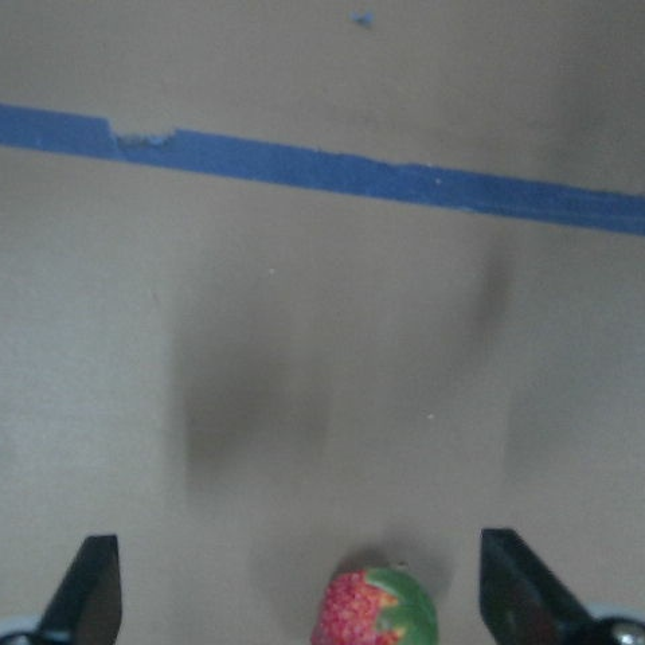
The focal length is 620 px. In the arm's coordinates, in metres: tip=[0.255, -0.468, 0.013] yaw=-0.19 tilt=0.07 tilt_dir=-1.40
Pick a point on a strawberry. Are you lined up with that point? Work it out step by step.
Strawberry: at (371, 605)
Where the gripper would land: (291, 516)
Offset right in the picture ≈ 0.019 m
Offset up in the picture ≈ -0.016 m
Picture right, in the arm's axes = (cos(yaw), sin(yaw)) = (cos(-0.19), sin(-0.19)) = (0.982, -0.189)
Picture up, in the arm's axes = (-sin(yaw), cos(yaw)) = (0.189, 0.982)
Move = offset right × picture right + offset up × picture up = 0.019 × (0.982, -0.189) + (-0.016) × (0.189, 0.982) = (0.016, -0.019) m
Target = tip + move = (0.255, -0.468) + (0.016, -0.019) = (0.271, -0.487) m
Distance to move = √(0.016² + (-0.019)²) = 0.025 m
Lined up (within 0.02 m)? 0.025 ≥ 0.02, so no
